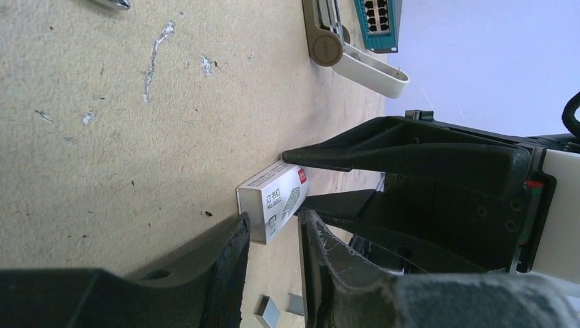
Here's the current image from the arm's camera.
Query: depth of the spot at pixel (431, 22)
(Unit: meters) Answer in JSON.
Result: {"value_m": 0.626}
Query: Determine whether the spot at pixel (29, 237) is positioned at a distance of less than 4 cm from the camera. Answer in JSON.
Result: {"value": false}
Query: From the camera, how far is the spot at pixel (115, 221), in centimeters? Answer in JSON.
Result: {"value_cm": 8.8}
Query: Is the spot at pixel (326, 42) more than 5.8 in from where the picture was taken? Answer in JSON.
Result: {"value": true}
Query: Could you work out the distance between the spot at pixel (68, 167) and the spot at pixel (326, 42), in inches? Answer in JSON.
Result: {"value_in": 7.2}
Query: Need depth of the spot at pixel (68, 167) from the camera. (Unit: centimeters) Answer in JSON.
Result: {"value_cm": 7.5}
